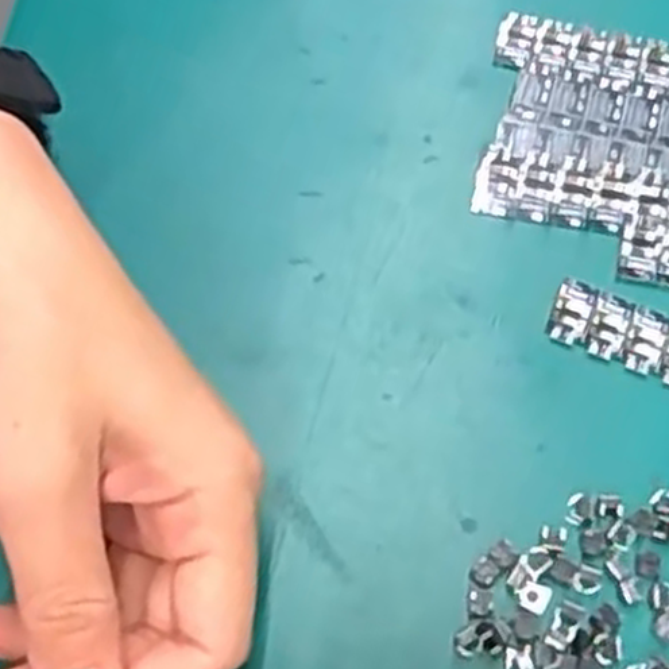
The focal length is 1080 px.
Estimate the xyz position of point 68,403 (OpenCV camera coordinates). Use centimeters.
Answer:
(-5.3, 1.4, 22.3)

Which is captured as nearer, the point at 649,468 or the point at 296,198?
the point at 649,468

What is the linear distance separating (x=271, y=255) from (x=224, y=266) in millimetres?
14

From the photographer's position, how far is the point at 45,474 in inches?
8.57

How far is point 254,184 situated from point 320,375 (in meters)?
0.063

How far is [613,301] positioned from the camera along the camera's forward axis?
0.301m

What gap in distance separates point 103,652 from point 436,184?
0.161 meters

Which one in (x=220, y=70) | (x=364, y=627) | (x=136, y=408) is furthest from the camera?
(x=220, y=70)

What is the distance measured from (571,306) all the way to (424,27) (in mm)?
103

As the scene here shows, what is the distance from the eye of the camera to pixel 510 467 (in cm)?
28.5

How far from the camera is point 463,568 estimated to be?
27.5 centimetres

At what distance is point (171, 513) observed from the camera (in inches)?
9.18

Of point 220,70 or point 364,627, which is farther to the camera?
point 220,70

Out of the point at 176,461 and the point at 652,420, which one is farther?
the point at 652,420

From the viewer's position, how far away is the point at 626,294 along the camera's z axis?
0.991ft

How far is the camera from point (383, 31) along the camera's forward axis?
1.100 ft

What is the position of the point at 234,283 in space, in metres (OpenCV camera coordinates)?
(-0.028, -0.014, 0.308)

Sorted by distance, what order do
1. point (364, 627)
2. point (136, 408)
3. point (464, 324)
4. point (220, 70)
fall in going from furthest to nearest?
point (220, 70)
point (464, 324)
point (364, 627)
point (136, 408)

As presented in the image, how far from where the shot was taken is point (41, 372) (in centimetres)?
22.4

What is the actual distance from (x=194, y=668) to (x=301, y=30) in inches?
7.72

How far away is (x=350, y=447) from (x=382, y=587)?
0.038m

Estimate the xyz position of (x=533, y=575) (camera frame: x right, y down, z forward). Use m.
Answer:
(0.050, 0.061, 0.271)

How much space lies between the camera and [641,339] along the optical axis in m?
0.296
